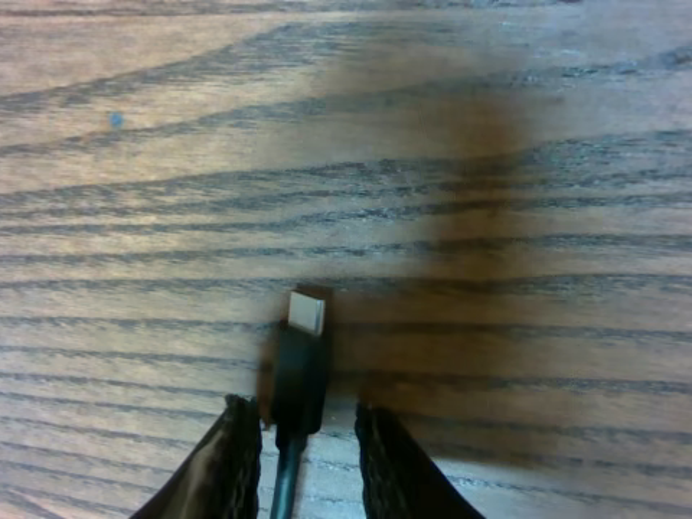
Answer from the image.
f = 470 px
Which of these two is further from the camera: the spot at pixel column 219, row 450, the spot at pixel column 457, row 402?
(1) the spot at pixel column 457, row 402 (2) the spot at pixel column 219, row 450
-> (1)
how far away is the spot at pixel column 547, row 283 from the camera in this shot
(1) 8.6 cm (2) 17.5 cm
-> (1)
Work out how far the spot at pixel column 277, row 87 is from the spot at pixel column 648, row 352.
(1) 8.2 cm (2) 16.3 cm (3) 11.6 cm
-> (1)
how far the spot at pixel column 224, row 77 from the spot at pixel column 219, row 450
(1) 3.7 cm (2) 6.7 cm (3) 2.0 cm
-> (2)
